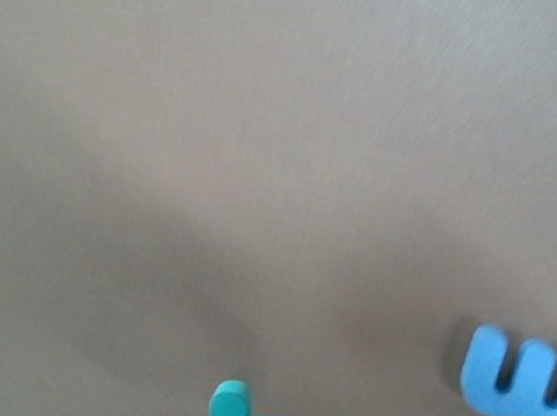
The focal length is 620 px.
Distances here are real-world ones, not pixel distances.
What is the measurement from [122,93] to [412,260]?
102 mm

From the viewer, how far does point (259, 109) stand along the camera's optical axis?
7.28 inches

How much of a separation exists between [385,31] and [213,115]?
5.6 cm

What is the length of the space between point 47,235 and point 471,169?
0.441 ft

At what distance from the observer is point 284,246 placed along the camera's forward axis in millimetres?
187

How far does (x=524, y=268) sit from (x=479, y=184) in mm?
28

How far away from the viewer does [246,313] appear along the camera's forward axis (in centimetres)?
19.2

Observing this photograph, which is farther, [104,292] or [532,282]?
[104,292]

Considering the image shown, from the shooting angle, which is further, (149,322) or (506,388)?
(149,322)

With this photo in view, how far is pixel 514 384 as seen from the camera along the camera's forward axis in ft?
0.56

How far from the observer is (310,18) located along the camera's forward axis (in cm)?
17.9

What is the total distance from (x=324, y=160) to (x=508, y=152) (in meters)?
0.05

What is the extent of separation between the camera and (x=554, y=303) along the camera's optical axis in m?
0.17

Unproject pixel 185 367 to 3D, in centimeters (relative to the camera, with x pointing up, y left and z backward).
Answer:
(-5.1, 3.0, -19.8)

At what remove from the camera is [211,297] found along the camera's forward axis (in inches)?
7.63

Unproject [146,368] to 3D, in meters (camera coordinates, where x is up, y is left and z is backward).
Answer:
(-0.052, 0.043, -0.201)

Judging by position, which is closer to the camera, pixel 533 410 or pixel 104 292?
pixel 533 410

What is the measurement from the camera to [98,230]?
19.9cm

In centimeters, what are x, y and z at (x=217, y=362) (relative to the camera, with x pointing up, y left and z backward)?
(-4.9, 1.9, -19.5)

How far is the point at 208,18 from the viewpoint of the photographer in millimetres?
185
